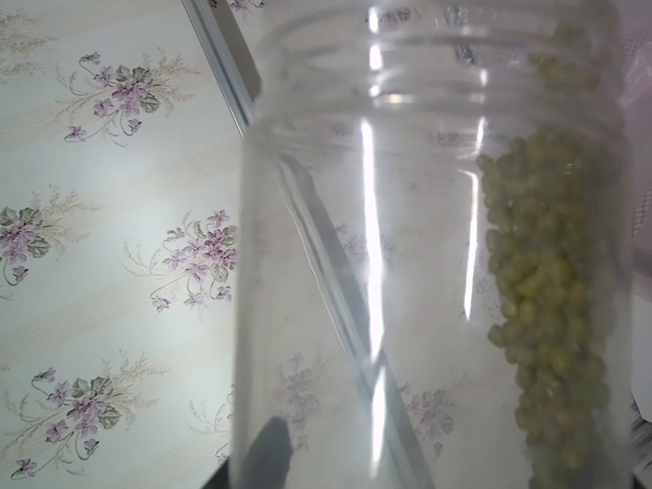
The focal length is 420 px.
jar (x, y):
(386,246)
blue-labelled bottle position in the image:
Blue-labelled bottle not visible
